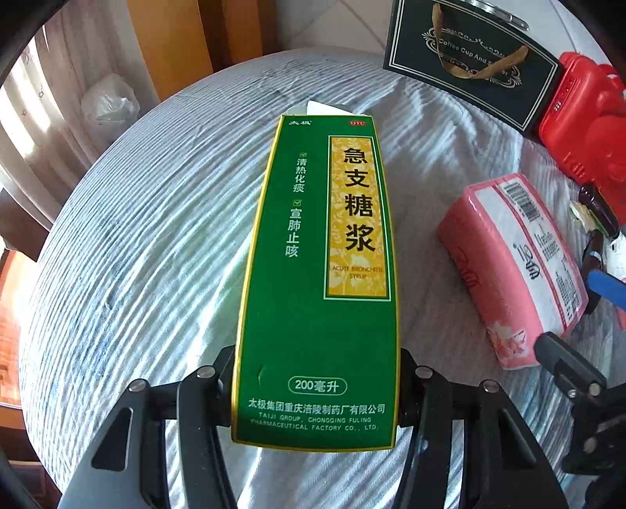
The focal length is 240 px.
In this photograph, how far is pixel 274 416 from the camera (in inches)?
2.45

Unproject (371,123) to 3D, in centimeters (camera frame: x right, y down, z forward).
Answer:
(3.1, -7.3, 10.8)

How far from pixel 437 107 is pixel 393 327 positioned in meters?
0.315

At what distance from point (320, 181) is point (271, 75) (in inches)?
12.16

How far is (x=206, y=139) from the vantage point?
206mm

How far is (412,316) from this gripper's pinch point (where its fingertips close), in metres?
0.060

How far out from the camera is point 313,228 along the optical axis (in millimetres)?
85

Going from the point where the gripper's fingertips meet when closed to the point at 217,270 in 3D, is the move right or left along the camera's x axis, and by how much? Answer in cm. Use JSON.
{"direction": "left", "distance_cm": 6.0}

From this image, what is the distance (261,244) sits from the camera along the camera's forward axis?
8.4 cm

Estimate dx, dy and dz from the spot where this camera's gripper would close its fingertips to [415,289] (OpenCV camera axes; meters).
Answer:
(0.064, -0.019, 0.009)

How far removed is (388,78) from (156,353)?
0.426 metres

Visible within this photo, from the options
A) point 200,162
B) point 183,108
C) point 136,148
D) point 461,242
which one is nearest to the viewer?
point 461,242

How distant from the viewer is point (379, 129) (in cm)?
20.4

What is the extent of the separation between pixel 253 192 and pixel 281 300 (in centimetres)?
12.1

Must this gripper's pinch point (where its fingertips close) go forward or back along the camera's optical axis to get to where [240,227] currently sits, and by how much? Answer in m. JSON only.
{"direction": "forward", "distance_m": 0.029}

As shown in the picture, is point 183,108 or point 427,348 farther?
point 183,108

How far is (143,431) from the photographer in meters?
0.043

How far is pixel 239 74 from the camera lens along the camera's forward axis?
283 millimetres

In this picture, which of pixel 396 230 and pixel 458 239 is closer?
pixel 458 239

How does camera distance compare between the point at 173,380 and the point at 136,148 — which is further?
the point at 136,148

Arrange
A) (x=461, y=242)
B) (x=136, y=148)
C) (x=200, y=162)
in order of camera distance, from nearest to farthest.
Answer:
1. (x=461, y=242)
2. (x=200, y=162)
3. (x=136, y=148)

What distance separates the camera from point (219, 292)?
139mm

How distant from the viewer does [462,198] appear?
11.4 cm

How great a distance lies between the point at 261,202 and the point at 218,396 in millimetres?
74

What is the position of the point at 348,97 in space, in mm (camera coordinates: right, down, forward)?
(43, -198, 235)

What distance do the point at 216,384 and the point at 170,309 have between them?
0.088 meters

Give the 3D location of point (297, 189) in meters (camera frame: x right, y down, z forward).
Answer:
(-0.006, -0.029, 0.092)
